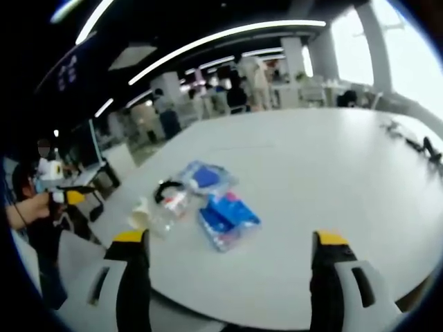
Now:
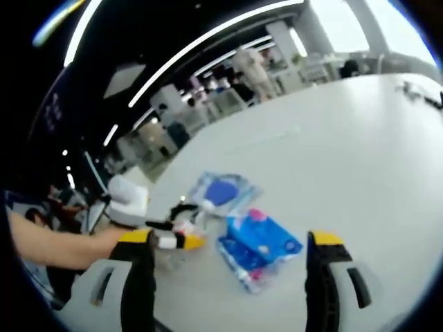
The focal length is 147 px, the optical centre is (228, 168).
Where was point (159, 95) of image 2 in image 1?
[160, 80]
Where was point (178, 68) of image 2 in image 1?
[185, 58]
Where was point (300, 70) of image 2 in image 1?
[301, 89]
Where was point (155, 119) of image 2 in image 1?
[150, 102]
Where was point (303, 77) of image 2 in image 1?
[301, 96]
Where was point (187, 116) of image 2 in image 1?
[181, 107]
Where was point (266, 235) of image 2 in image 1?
[236, 211]
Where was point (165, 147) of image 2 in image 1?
[154, 132]
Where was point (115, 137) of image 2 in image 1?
[107, 111]
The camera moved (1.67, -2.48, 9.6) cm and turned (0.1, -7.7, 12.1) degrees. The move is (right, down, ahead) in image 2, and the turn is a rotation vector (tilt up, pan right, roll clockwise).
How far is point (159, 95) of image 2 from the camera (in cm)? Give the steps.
In image 1: (160, 80)
Lens distortion: too large to triangulate
Depth by eye ~ 458.9 cm
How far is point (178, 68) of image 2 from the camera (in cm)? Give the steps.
In image 1: (185, 58)
Lens distortion: too large to triangulate
Depth by eye ~ 412.7 cm
